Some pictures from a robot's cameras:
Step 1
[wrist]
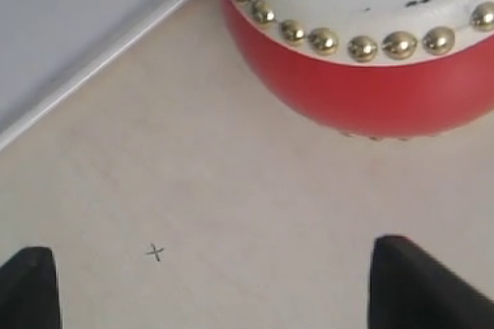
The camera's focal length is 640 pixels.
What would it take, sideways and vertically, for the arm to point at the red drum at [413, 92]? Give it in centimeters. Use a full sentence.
In the plane at right angles to the fingers, the tool must move to align with the red drum at [413, 92] by 7.1 centimeters right and 0.4 centimeters up.
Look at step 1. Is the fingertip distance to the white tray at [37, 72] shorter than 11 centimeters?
No.
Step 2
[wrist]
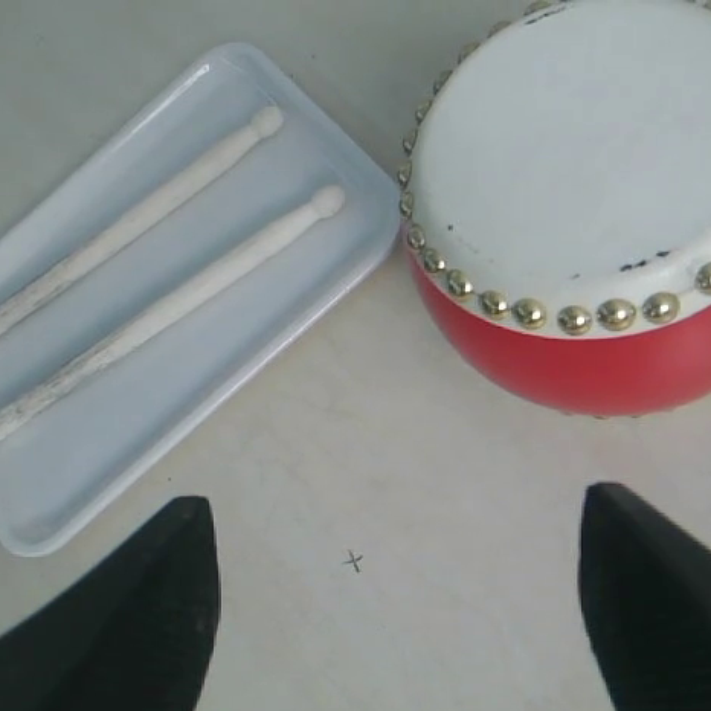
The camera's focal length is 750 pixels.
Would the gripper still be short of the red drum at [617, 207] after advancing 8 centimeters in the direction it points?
Yes.
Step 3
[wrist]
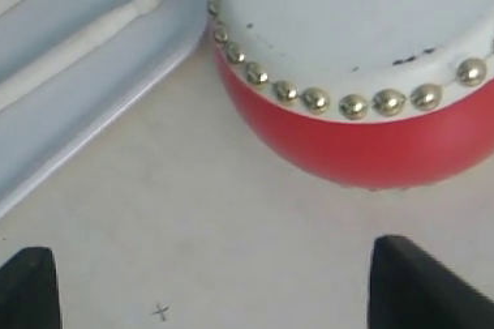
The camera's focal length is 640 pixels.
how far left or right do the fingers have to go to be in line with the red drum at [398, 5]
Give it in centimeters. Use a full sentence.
Measured left/right from the fingertips, the red drum at [398, 5] sits 6.3 centimeters right.
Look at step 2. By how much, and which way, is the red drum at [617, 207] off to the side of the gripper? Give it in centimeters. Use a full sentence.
The horizontal offset in the image from the tool tip to the red drum at [617, 207] is 6.4 centimeters right.
